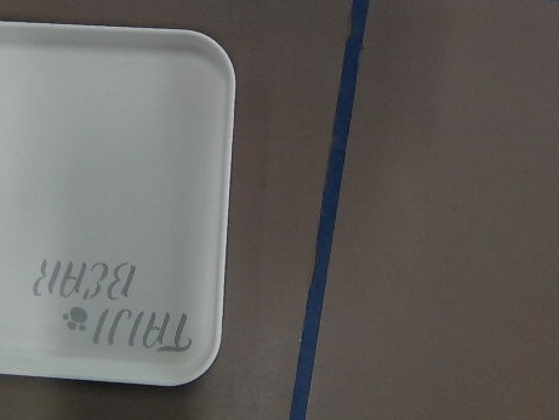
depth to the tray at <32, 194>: 35 centimetres.
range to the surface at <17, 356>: 36 centimetres.
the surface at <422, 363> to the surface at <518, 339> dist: 6 centimetres.
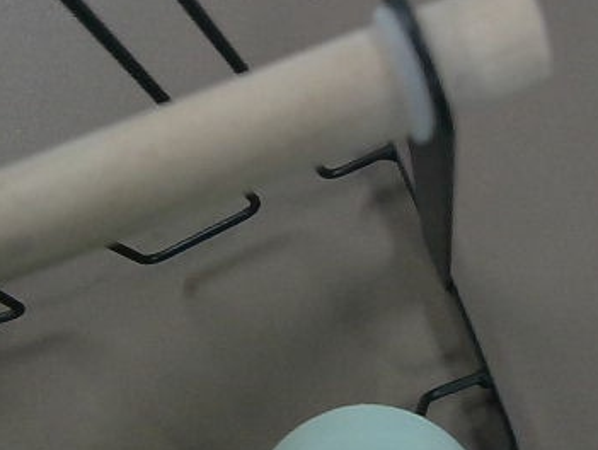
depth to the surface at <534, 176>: 27 centimetres.
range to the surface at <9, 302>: 29 centimetres.
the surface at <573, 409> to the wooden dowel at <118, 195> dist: 19 centimetres.
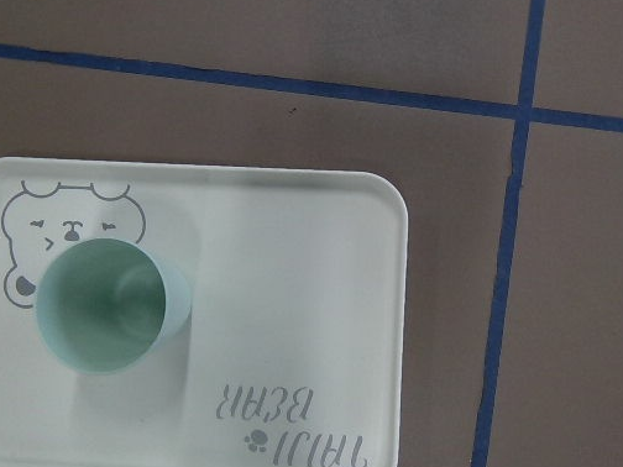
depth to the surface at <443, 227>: 39 centimetres.
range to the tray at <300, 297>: 39 centimetres.
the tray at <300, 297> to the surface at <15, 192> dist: 22 centimetres.
